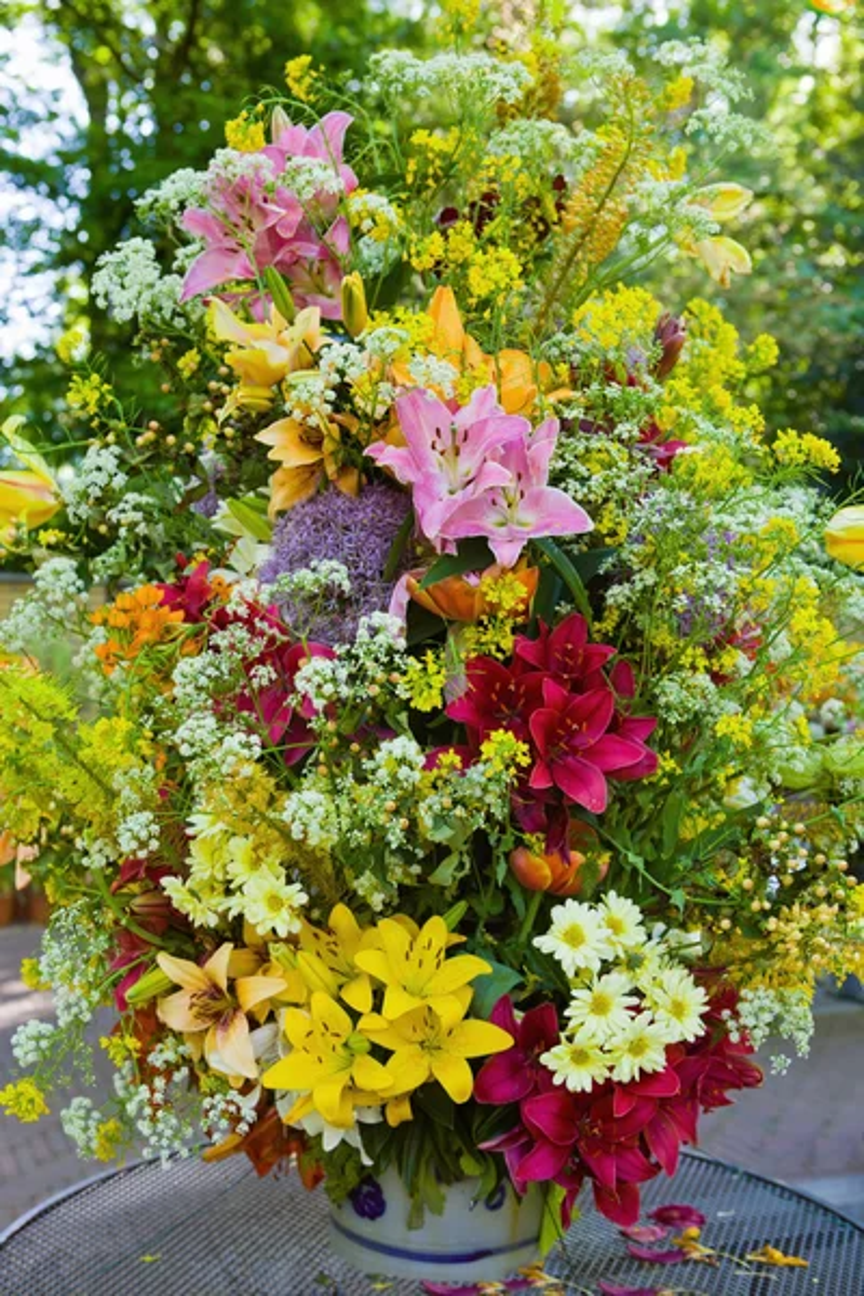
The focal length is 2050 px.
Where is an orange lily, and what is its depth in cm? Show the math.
Location: (478, 359)
Opposite edges: (428, 312), (536, 396)
Apparent span = sqrt((536 - 428)**2 + (396 - 312)**2) = 137 px
Real span ~ 14.6 cm
Depth = focal length * real span / apparent span = 2050 * 14.6 / 137 = 218.5 cm
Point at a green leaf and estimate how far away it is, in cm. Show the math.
Location: (567, 575)
Opposite edges: (545, 538), (590, 623)
Apparent span = sqrt((590 - 545)**2 + (623 - 538)**2) = 96 px
Real span ~ 9.7 cm
Depth = focal length * real span / apparent span = 2050 * 9.7 / 96 = 207.1 cm
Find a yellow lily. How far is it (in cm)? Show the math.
Location: (435, 1046)
Opposite edges: (372, 1042), (510, 1044)
Apparent span = sqrt((510 - 372)**2 + (1044 - 1042)**2) = 138 px
Real span ~ 13.7 cm
Depth = focal length * real span / apparent span = 2050 * 13.7 / 138 = 203.5 cm
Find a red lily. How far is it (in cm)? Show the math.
Location: (579, 746)
Opposite edges: (554, 681), (597, 813)
Apparent span = sqrt((597 - 554)**2 + (813 - 681)**2) = 139 px
Real span ~ 13.8 cm
Depth = focal length * real span / apparent span = 2050 * 13.8 / 139 = 203.5 cm
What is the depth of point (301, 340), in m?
2.200
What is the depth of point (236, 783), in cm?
203.9
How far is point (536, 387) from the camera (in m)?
2.186
